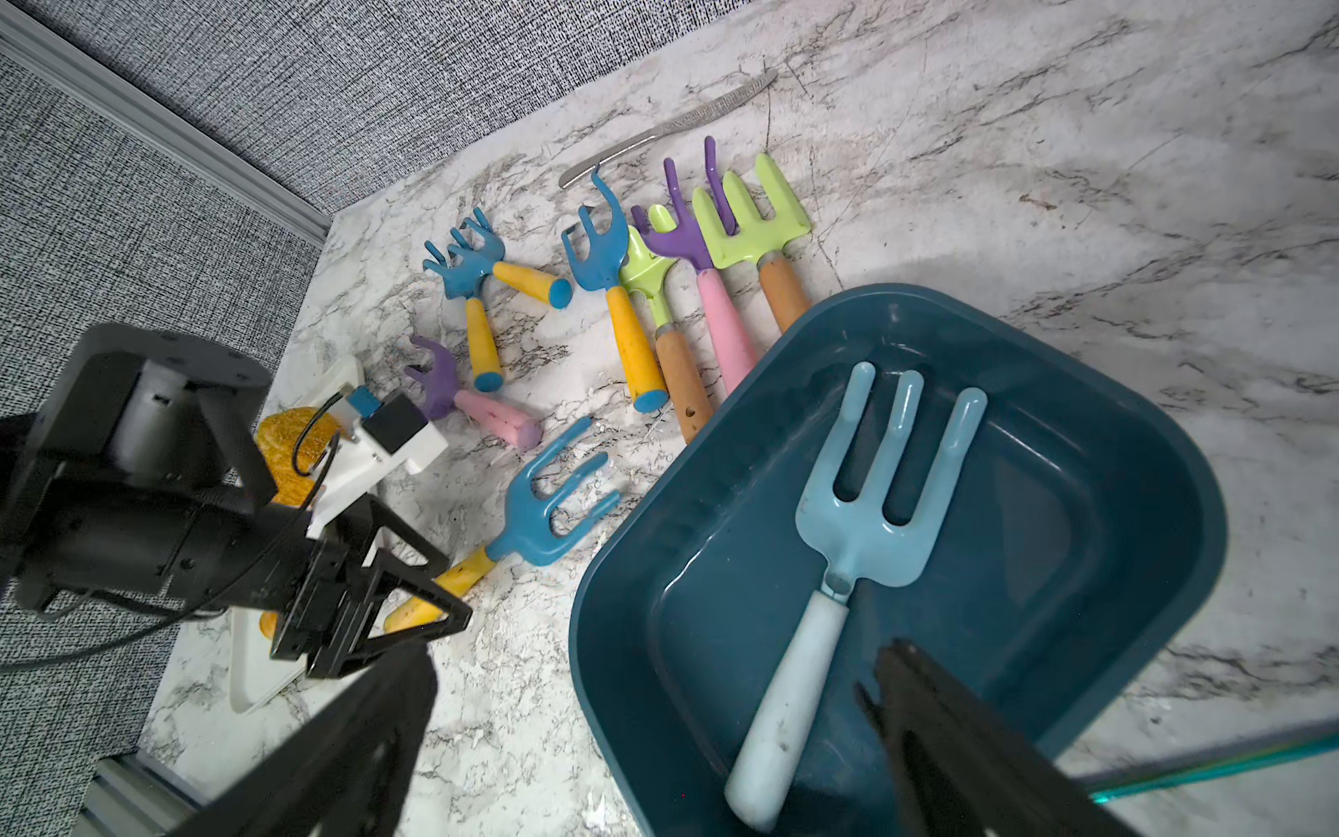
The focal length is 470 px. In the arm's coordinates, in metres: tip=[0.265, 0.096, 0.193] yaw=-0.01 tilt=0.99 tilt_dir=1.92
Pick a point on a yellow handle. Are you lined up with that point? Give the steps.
Yellow handle: pixel (634, 350)
Going straight down, the gripper lands at: (813, 657)
Offset right in the image ≈ -0.102 m
Offset up in the image ≈ 0.186 m
Image right, in the arm's axes = (cos(yaw), sin(yaw)) = (cos(-0.01), sin(-0.01)) = (1.000, -0.010)
Image up, in the arm's axes = (-sin(yaw), cos(yaw)) = (0.010, 1.000)
Move = offset right × image right + offset up × image up = -0.102 × (1.000, -0.010) + 0.186 × (0.010, 1.000) = (-0.100, 0.187) m
New position = tip + move = (0.265, 0.096) + (-0.100, 0.187) = (0.165, 0.283) m
Distance to move = √((-0.100)² + 0.187²) = 0.212 m
Lined up (within 0.02 m)? 0.212 ≥ 0.02, so no
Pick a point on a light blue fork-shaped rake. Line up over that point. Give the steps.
Light blue fork-shaped rake: pixel (876, 550)
Going straight down, the gripper lands at: (813, 657)
Offset right in the image ≈ 0.036 m
Offset up in the image ≈ 0.045 m
Image right, in the arm's axes = (cos(yaw), sin(yaw)) = (cos(-0.01), sin(-0.01)) = (1.000, -0.010)
Image up, in the arm's axes = (-sin(yaw), cos(yaw)) = (0.010, 1.000)
Move = offset right × image right + offset up × image up = 0.036 × (1.000, -0.010) + 0.045 × (0.010, 1.000) = (0.036, 0.045) m
New position = tip + move = (0.265, 0.096) + (0.036, 0.045) = (0.301, 0.141) m
Distance to move = √(0.036² + 0.045²) = 0.058 m
Lined up to begin with (within 0.02 m)? 0.058 ≥ 0.02, so no
